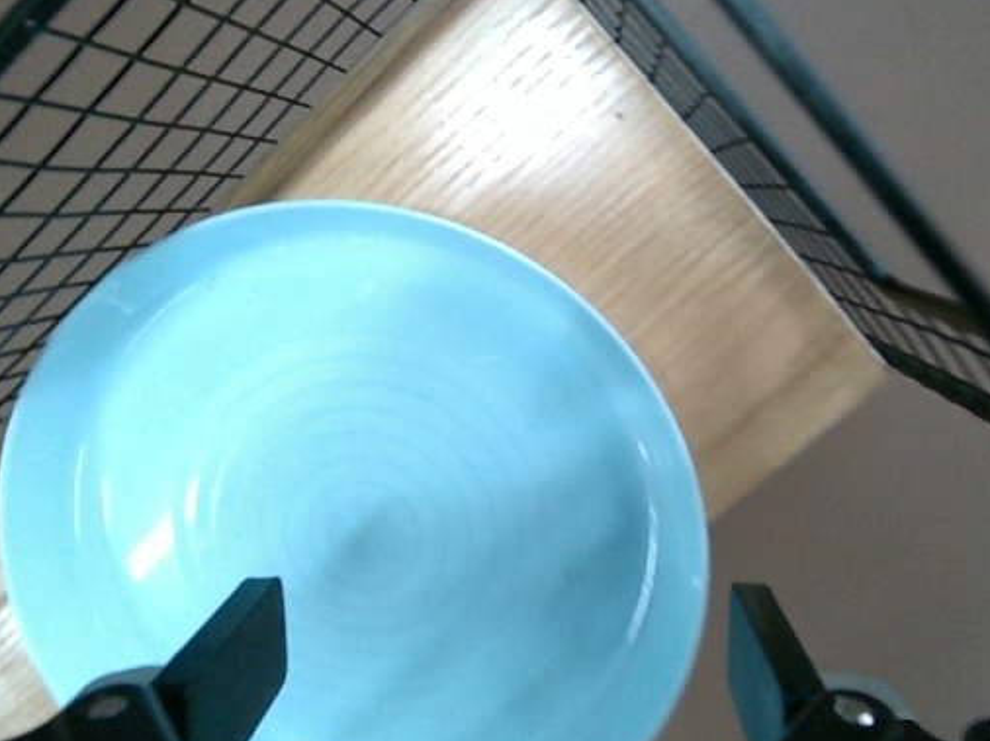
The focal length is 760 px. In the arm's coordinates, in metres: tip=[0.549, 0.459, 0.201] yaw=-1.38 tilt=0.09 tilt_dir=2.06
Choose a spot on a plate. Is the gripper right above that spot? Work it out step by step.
Plate: pixel (357, 499)
Where the gripper would land: (534, 534)
Offset right in the picture ≈ -0.047 m
Offset up in the picture ≈ 0.009 m
Picture right, in the arm's axes = (cos(yaw), sin(yaw)) = (cos(-1.38), sin(-1.38)) = (0.190, -0.982)
Picture up, in the arm's axes = (-sin(yaw), cos(yaw)) = (0.982, 0.190)
Move = offset right * picture right + offset up * picture up = -0.047 * (0.190, -0.982) + 0.009 * (0.982, 0.190) = (0.000, 0.048) m
Goal = tip + move = (0.549, 0.459) + (0.000, 0.048) = (0.549, 0.507) m
Distance to move = sqrt(0.000^2 + 0.048^2) = 0.048 m
Lined up (within 0.02 m)? 0.048 >= 0.02, so no
